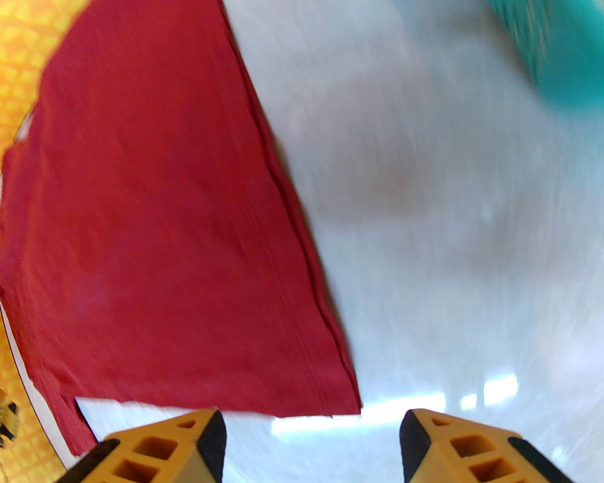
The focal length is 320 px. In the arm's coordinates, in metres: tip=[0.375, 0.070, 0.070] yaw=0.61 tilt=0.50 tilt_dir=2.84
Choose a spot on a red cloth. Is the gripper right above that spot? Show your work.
Red cloth: pixel (160, 274)
Going straight down, the gripper lands at: (352, 343)
Offset right in the picture ≈ -0.126 m
Offset up in the picture ≈ 0.029 m
Picture right, in the arm's axes = (cos(yaw), sin(yaw)) = (cos(0.61), sin(0.61)) = (0.820, 0.573)
Picture up, in the arm's axes = (-sin(yaw), cos(yaw)) = (-0.573, 0.820)
Move = offset right × picture right + offset up × picture up = -0.126 × (0.820, 0.573) + 0.029 × (-0.573, 0.820) = (-0.120, -0.048) m
New position = tip + move = (0.375, 0.070) + (-0.120, -0.048) = (0.255, 0.022) m
Distance to move = √((-0.120)² + (-0.048)²) = 0.129 m
Lined up (within 0.02 m)? 0.129 ≥ 0.02, so no
